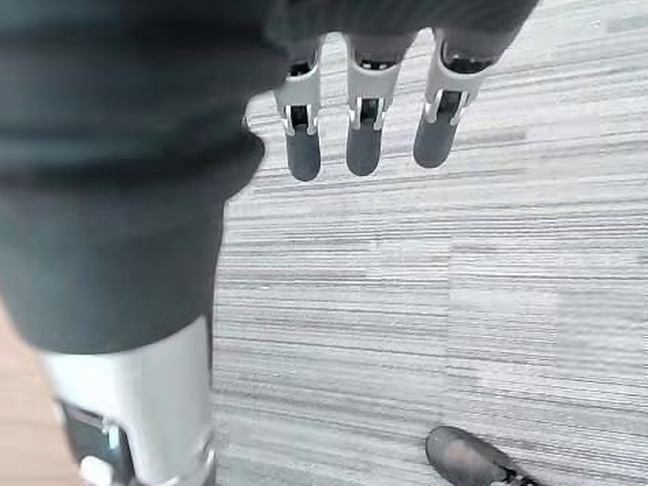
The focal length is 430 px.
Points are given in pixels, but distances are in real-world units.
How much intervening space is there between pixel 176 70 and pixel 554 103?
2.471ft

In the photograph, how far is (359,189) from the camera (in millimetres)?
758

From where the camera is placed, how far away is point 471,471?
0.51 meters

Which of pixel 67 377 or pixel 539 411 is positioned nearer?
pixel 67 377

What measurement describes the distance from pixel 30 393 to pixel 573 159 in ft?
2.83

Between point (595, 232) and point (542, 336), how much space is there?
0.15 meters

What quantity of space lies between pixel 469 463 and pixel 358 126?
1.596 feet

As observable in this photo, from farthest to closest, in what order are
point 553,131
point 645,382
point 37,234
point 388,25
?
point 553,131, point 645,382, point 388,25, point 37,234

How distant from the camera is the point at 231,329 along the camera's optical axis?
727 millimetres

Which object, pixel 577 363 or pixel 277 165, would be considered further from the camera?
pixel 277 165

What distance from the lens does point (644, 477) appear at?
1.597 feet

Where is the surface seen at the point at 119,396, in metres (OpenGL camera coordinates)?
(-0.034, -0.025, -0.066)

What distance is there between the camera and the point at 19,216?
51mm

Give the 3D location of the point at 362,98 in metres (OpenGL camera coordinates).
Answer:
(0.013, 0.051, -0.164)

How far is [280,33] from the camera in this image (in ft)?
0.21

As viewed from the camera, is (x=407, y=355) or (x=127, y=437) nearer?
(x=127, y=437)

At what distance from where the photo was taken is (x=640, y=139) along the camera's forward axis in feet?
2.08

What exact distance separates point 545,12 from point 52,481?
3.576ft

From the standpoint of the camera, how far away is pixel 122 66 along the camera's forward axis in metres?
0.05

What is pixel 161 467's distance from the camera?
0.246ft

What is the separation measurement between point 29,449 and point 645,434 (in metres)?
0.83

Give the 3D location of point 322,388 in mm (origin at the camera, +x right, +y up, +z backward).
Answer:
(-2, -218, -631)

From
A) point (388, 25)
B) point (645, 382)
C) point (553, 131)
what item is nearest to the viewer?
point (388, 25)
